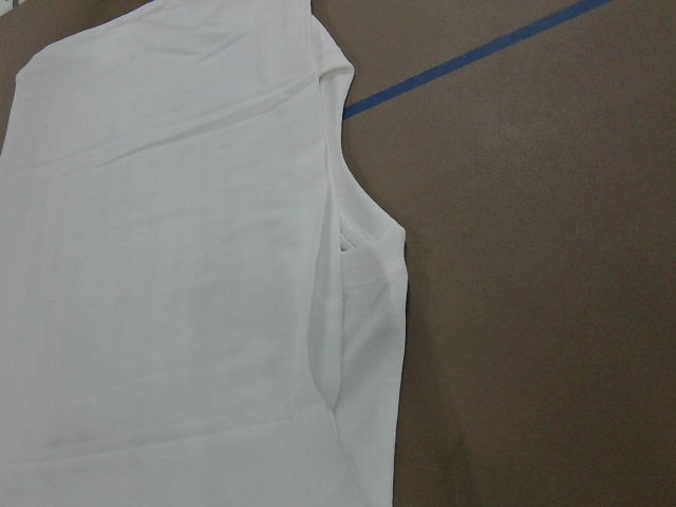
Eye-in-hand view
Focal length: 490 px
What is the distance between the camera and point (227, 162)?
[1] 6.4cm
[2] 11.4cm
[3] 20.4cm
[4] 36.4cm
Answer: 4
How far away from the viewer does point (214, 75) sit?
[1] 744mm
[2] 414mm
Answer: 2
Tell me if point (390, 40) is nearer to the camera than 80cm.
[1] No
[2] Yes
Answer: 2
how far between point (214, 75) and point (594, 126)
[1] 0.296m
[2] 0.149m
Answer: 1
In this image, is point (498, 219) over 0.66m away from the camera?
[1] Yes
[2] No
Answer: 2
